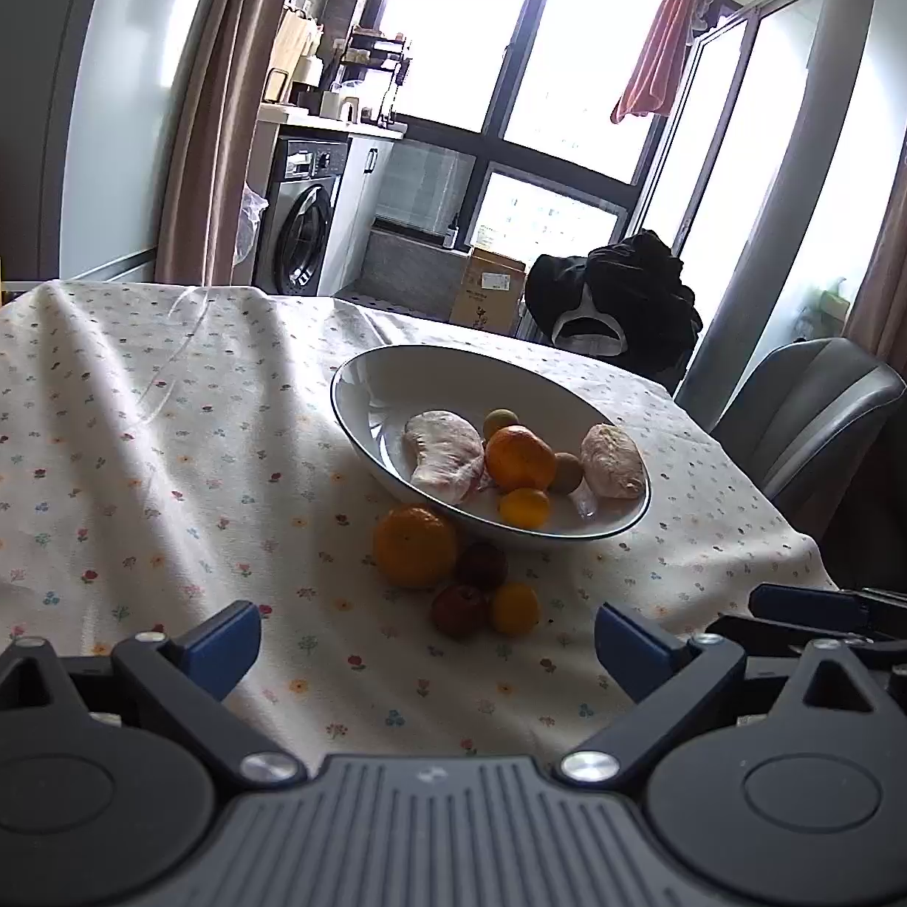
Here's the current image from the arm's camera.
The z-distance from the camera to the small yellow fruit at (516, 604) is 244 mm.
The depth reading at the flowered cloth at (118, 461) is 250 mm.
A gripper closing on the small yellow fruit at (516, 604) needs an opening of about 23 mm.
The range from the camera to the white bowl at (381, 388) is 364 mm.
